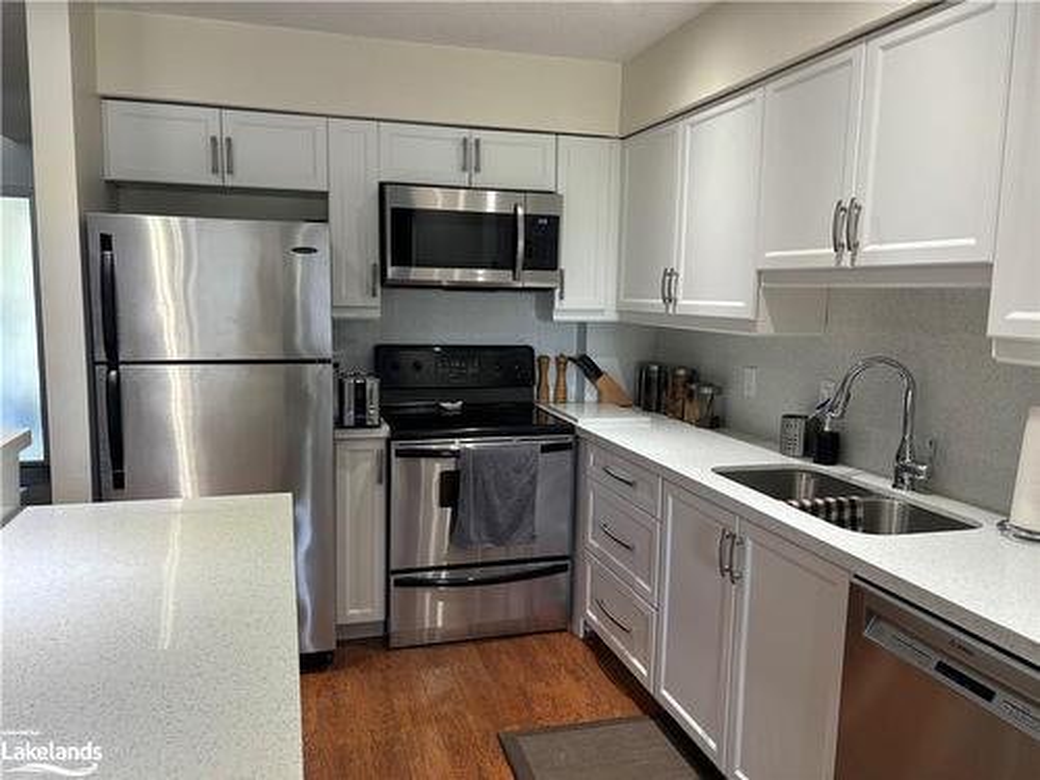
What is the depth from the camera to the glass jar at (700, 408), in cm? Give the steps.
Opposite edges: (703, 382), (703, 427)
True size across the line of sight: about 19.0 cm
Size in the image = 427 - 382 = 45 px
Focal length: about 760 px
Distance from the camera = focal length * true size / size in the image = 760 * 19.0 / 45 = 320.9 cm
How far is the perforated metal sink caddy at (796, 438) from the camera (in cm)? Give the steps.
Opposite edges: (795, 413), (791, 457)
True size across the line of sight: about 14.7 cm
Size in the image = sqrt((795 - 791)^2 + (457 - 413)^2) = 44 px
Distance from the camera = focal length * true size / size in the image = 760 * 14.7 / 44 = 253.9 cm
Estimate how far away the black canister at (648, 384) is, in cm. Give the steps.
Opposite edges: (651, 361), (648, 411)
True size across the line of sight: about 23.7 cm
Size in the image = sqrt((651 - 648)^2 + (411 - 361)^2) = 50 px
Distance from the camera = focal length * true size / size in the image = 760 * 23.7 / 50 = 360.2 cm
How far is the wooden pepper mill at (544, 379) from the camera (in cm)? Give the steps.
Opposite edges: (543, 354), (543, 404)
True size across the line of sight: about 24.0 cm
Size in the image = 404 - 354 = 50 px
Distance from the camera = focal length * true size / size in the image = 760 * 24.0 / 50 = 364.8 cm
